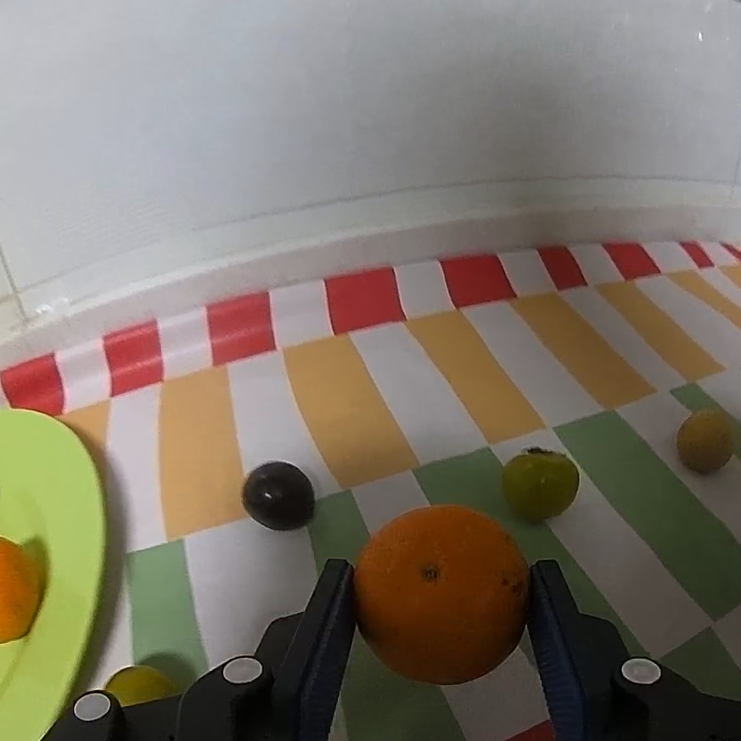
gripper aperture needed for the big orange (inches)? Digits only. 1.5
The small yellow fruit at 142,684 and the striped cloth: which of them is farther from the lens? striped cloth
Could a parallel gripper set to 2 inches close around the dark plum? (yes/no) Yes.
I'm curious how wide the green persimmon is. [inches] Digits only. 1.2
The big orange or the green plate, farther from camera? green plate
What's the distance from my viewpoint to the yellow round fruit at 704,440 (inches)? Digits only. 8.4
